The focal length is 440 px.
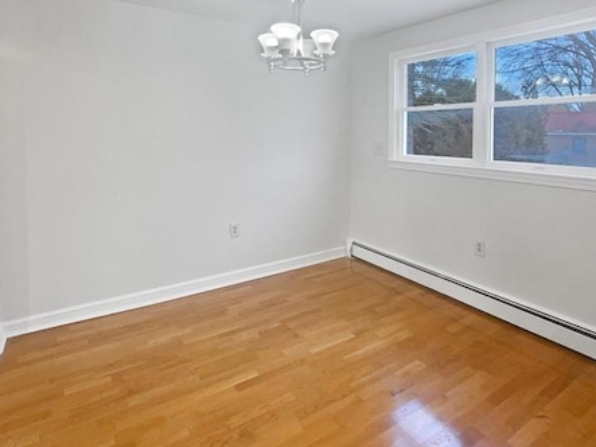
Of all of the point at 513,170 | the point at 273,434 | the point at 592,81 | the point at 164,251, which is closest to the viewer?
the point at 273,434

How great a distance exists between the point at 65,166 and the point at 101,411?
1761mm

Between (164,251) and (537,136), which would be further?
(164,251)

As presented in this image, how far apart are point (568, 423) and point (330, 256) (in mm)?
2941

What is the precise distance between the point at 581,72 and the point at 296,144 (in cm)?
244

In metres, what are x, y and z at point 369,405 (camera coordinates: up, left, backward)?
(-0.94, -0.37, -2.23)

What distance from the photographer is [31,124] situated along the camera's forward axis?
3.11 meters

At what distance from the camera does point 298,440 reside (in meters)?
2.00

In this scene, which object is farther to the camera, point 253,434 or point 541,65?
point 541,65

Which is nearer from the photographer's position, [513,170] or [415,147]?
[513,170]

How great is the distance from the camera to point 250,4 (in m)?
3.26

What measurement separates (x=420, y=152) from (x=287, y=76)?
1409mm

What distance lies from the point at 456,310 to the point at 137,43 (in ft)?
10.3

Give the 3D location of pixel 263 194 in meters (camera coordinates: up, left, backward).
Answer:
(0.27, 0.31, -4.18)

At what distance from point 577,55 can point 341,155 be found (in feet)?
7.78

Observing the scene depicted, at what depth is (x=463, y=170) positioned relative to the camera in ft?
11.2

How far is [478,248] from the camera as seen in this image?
3.36 m

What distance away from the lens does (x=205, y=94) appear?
373 cm

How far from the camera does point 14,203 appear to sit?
3.11 meters

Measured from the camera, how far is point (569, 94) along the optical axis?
8.98ft

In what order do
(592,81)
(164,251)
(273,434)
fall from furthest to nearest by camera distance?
1. (164,251)
2. (592,81)
3. (273,434)

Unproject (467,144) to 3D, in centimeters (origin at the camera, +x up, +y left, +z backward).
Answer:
(64, -138, -350)

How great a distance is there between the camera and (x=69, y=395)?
2438mm
